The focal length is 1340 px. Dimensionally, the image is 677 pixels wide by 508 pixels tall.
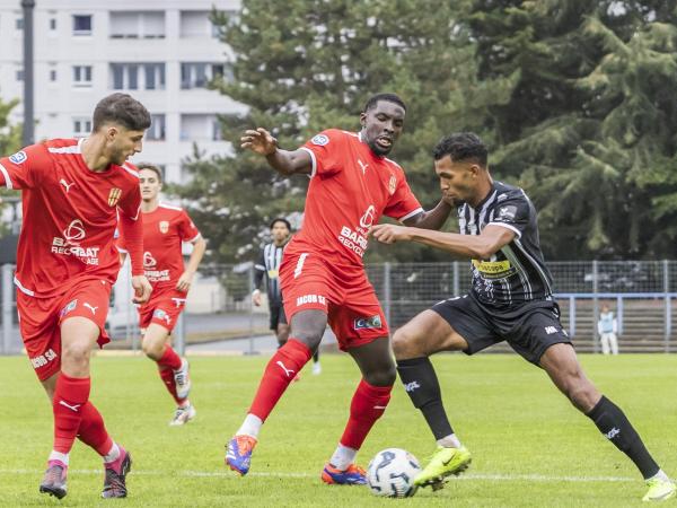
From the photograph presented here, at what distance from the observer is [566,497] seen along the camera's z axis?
7911mm

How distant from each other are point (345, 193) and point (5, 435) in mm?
5082

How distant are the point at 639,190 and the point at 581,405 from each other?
3933 centimetres

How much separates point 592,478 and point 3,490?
382cm

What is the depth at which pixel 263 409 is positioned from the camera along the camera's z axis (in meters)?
7.86

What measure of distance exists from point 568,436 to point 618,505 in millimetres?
4323

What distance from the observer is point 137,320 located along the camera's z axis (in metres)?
38.5

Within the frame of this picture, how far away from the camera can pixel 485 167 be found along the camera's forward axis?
27.4 feet

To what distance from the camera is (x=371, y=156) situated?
9.15 metres

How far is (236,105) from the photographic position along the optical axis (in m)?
79.8

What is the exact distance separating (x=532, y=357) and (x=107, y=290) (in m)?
2.63

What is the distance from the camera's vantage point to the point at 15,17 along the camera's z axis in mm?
77589

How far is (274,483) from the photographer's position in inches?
340

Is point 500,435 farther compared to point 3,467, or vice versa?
point 500,435

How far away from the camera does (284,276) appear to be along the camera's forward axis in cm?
876

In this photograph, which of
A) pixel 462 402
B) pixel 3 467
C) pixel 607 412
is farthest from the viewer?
pixel 462 402

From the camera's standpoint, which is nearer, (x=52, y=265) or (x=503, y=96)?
(x=52, y=265)

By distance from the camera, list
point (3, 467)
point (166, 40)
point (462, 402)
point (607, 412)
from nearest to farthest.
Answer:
1. point (607, 412)
2. point (3, 467)
3. point (462, 402)
4. point (166, 40)

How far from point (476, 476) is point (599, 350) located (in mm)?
29496

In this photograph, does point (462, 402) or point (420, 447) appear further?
point (462, 402)

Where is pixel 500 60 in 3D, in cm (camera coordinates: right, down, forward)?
(597, -713, 4917)

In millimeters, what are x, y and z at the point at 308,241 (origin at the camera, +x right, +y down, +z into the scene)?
(-197, -86, 8832)

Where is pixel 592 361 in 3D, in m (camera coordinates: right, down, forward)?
(5.47, 2.32, 28.66)
